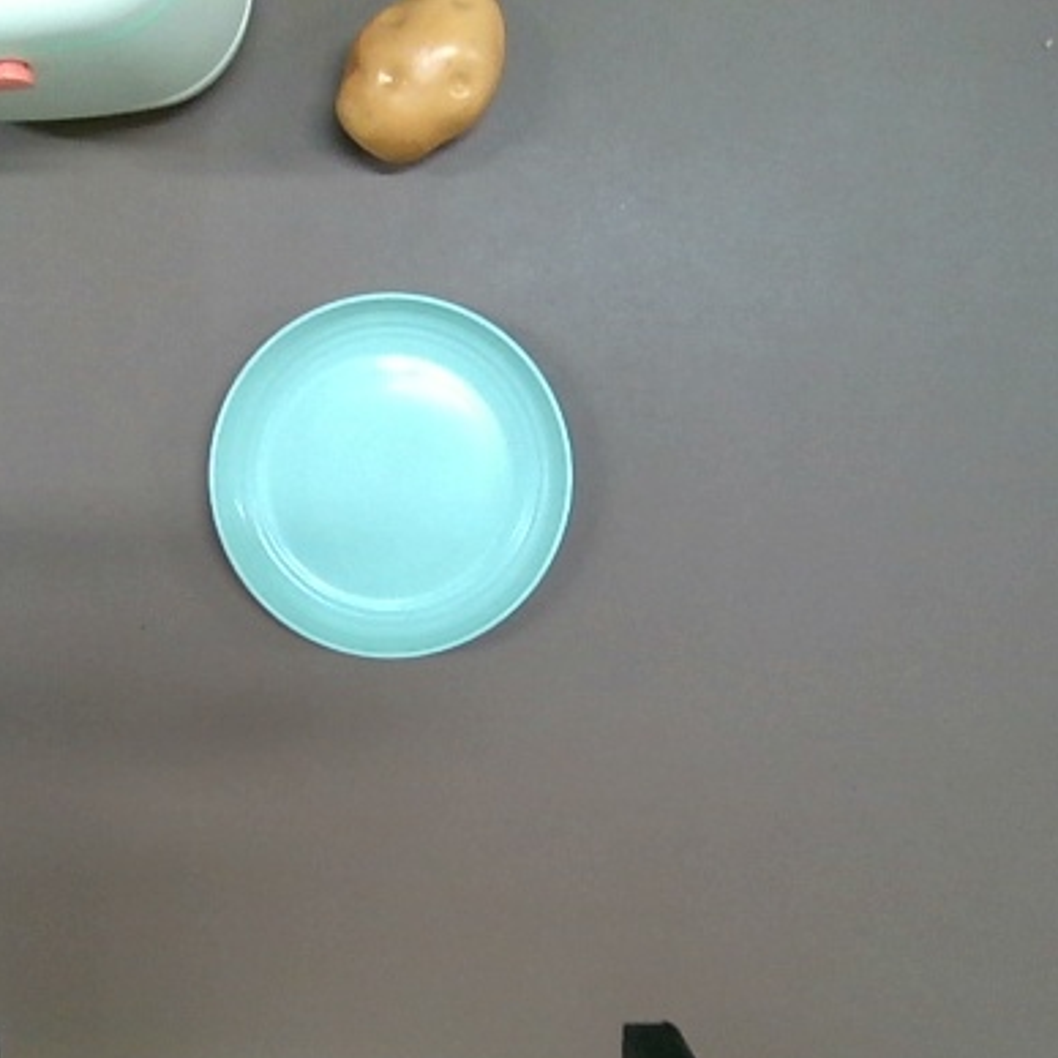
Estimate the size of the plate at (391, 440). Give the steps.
Actual span ~ 20.1 cm
Opposite edges: (391, 295), (391, 655)
Span in the image = 655 - 295 = 360 px
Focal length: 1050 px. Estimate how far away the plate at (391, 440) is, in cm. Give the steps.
Depth = focal length * actual span / span in the image = 1050 * 20.1 / 360 = 58.6 cm
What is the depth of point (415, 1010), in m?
0.691
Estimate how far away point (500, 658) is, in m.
0.631
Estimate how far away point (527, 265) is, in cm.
57.2
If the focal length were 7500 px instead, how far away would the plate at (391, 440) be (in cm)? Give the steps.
Depth = focal length * actual span / span in the image = 7500 * 20.1 / 360 = 418.8 cm
